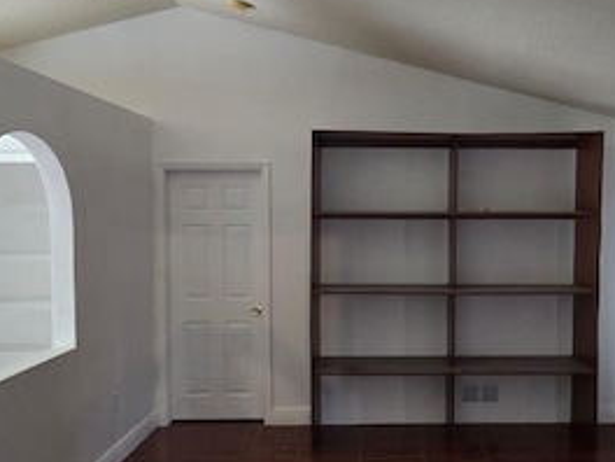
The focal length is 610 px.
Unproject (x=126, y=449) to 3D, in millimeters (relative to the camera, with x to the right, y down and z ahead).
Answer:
(-1129, 1415, 4090)

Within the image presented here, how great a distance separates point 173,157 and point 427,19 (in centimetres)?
223

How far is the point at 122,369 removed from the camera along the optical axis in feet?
13.3

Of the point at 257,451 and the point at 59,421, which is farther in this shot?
the point at 257,451

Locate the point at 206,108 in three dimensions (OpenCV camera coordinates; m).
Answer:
(-0.70, -0.89, 4.61)

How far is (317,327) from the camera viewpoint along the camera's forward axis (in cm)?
440

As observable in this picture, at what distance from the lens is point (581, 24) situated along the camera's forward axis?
2.62m

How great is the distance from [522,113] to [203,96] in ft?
7.72

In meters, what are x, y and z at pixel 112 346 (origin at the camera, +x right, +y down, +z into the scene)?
(-1.16, 0.72, 3.92)

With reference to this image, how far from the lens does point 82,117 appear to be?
3545 millimetres

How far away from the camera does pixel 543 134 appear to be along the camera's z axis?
411cm

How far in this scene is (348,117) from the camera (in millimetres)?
4498

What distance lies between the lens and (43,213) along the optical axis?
4.82 meters

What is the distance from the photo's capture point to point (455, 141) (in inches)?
166

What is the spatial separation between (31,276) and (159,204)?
1.11m

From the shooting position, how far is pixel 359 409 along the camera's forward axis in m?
4.52

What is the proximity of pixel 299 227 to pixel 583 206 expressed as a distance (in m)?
2.07

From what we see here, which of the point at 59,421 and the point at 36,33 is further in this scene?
the point at 36,33

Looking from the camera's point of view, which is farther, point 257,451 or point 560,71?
point 257,451

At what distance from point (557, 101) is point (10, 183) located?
407 cm

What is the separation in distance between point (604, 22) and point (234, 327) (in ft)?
10.6
